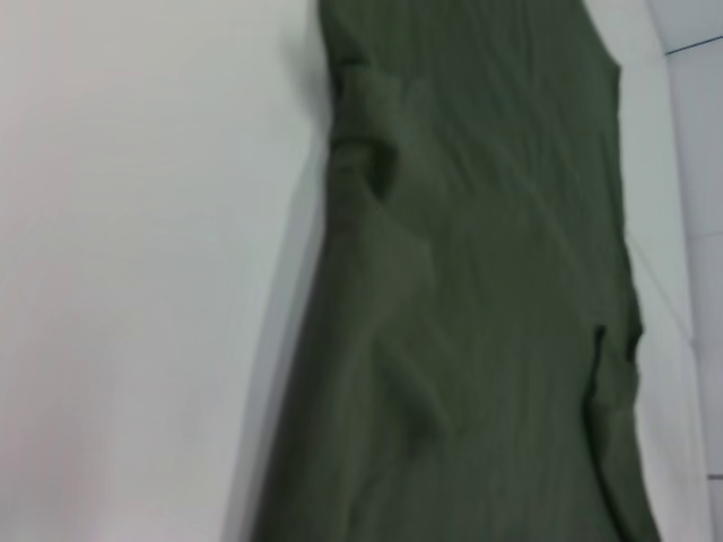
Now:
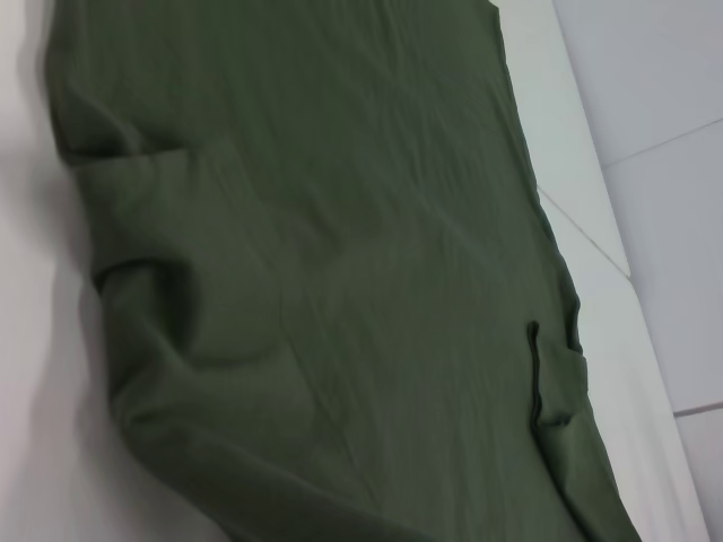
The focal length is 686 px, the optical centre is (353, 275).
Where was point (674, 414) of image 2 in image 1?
[708, 476]
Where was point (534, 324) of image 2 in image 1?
[602, 328]
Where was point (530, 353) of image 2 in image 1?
[593, 349]
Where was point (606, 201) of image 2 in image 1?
[684, 268]
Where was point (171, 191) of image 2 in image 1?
[393, 100]
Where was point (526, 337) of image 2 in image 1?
[593, 335]
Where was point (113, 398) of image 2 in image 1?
[332, 220]
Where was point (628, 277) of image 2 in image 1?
[690, 341]
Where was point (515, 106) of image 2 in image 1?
[619, 153]
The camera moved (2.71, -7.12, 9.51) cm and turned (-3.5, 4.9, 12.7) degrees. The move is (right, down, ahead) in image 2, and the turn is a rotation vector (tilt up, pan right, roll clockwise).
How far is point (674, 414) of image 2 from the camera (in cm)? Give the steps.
Same point in image 1: (708, 476)
Lens distortion: small
Without the rotation = (708, 476) rotated by (3.5, -4.9, -12.7) degrees = (662, 353)
Disparity in y = 353 - 414 = -61 px
Pixels from centre = 353 - 275 = 78 px
Depth = (focal length * move down - pixels from centre * move ahead) / disparity = (686 * (-7.12) - 78 * 9.51) / (-61) = (-4884.32 - 741.78) / (-61) = -5626.1 / (-61) = 92.2 cm
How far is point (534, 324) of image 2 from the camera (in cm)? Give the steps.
Same point in image 1: (602, 328)
Lens distortion: small
Without the rotation = (602, 328) rotated by (3.5, -4.9, -12.7) degrees = (539, 237)
Disparity in y = 237 - 324 = -87 px
Pixels from centre = 237 - 275 = -38 px
Depth = (focal length * move down - pixels from centre * move ahead) / disparity = (686 * (-7.12) - (-38) * 9.51) / (-87) = (-4884.32 - (-361.38)) / (-87) = -4522.94 / (-87) = 52.0 cm
